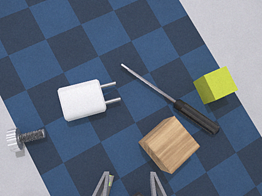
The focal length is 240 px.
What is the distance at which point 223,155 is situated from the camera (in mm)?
290

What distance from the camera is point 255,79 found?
1.040 ft

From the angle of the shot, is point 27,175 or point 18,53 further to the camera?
point 18,53

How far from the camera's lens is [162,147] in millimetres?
240

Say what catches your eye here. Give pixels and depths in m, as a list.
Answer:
- charger (83, 99): 0.256 m
- cube (215, 85): 0.272 m
- bolt (19, 139): 0.245 m
- screwdriver (183, 108): 0.280 m
- block (169, 144): 0.241 m

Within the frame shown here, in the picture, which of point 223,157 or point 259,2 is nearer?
point 223,157

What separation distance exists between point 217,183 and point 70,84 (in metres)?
0.206

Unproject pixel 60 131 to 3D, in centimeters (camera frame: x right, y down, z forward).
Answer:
(-7.8, 3.6, 26.7)

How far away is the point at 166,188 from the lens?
27.3cm

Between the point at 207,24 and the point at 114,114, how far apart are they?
17.3 centimetres

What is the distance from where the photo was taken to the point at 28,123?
0.865ft

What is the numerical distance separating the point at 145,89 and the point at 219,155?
11.9 centimetres

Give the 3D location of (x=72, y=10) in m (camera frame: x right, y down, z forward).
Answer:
(-0.072, -0.108, 0.296)

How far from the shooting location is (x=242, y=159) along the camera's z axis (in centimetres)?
29.3

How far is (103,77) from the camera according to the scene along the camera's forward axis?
0.286 m

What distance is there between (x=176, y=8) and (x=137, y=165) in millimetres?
206

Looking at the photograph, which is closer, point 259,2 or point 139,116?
point 139,116

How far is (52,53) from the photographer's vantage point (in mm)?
282
